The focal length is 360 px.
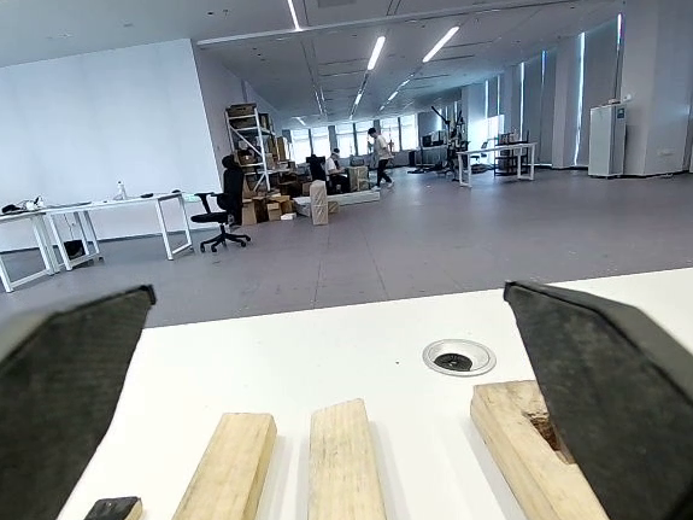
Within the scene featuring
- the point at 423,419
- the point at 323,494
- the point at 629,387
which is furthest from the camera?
the point at 423,419

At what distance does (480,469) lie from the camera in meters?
0.204

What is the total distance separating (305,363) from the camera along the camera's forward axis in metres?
0.357

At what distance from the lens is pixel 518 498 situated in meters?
0.179

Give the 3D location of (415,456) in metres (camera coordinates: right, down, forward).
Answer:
(0.043, 0.123, 0.220)

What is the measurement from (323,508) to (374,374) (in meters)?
0.154

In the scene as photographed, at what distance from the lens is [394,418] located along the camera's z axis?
0.259m

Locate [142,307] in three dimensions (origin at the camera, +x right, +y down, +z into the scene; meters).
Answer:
(-0.049, 0.011, 0.089)

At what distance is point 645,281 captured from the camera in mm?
477

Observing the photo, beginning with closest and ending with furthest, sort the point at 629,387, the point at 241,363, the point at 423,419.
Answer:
the point at 629,387
the point at 423,419
the point at 241,363

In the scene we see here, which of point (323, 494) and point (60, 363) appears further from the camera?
point (323, 494)

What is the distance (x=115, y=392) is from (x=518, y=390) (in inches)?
9.50

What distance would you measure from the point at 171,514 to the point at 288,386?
0.134 m

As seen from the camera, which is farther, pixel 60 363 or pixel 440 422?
pixel 440 422

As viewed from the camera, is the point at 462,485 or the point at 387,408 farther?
the point at 387,408

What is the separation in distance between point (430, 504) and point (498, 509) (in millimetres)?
34

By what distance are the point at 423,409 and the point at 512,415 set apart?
0.068 m

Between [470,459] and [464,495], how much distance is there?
2.6cm

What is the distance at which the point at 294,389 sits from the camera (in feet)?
1.030

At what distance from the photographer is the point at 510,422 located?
211 millimetres

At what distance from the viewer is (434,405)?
26.8 centimetres

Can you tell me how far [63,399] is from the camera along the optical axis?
0.062 m

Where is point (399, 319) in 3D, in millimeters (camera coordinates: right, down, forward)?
(65, 72, 440)
